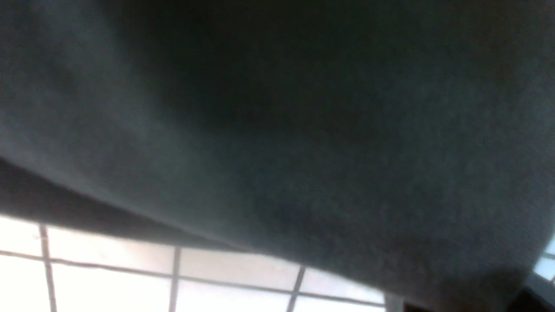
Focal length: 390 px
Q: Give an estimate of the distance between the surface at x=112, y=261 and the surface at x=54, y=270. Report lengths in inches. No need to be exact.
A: 1 inch
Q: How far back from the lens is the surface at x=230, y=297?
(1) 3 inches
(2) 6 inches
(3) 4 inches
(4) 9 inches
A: 2
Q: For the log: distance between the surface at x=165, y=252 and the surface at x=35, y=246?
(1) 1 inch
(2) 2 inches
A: 2
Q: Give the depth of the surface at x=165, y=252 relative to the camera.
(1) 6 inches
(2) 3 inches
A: 1
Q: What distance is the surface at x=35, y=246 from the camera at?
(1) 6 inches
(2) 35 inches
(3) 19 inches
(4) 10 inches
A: 1
